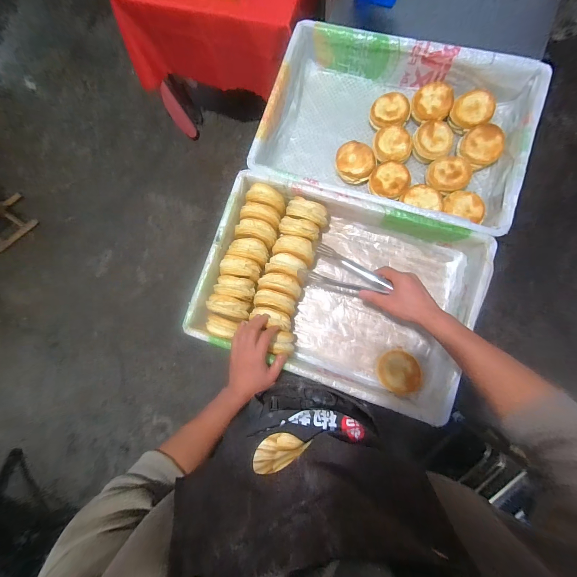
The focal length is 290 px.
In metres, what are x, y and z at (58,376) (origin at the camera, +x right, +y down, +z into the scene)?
(-1.404, 0.534, 1.743)

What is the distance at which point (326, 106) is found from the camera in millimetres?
810

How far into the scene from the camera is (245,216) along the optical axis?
709 mm

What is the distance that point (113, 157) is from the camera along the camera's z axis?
1.780 m

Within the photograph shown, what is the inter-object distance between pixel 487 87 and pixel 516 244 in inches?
61.39

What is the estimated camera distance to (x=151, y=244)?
1.684 m

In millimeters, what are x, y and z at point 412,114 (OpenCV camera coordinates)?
(326, -458, 754)

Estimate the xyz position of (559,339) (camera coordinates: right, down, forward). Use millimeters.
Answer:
(1431, 271, 1509)

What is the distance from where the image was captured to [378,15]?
0.855 meters

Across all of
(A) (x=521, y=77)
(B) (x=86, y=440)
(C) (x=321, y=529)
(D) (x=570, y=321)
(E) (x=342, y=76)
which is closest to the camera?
(C) (x=321, y=529)

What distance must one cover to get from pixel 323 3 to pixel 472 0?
0.480 metres

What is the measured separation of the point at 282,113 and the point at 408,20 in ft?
1.571

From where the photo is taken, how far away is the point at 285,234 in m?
0.676

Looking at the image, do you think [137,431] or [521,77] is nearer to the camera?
[521,77]

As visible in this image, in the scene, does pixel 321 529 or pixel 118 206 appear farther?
pixel 118 206

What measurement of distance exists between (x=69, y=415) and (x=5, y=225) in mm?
1218

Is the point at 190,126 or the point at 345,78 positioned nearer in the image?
the point at 345,78

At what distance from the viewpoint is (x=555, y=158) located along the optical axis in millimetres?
1523

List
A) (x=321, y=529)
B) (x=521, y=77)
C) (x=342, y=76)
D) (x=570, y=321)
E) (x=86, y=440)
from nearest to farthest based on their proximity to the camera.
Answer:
(x=321, y=529) < (x=521, y=77) < (x=342, y=76) < (x=570, y=321) < (x=86, y=440)

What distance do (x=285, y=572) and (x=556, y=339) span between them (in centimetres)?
195.3

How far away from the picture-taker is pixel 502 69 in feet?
2.158

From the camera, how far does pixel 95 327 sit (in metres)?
1.726

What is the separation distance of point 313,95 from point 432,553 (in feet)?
3.165
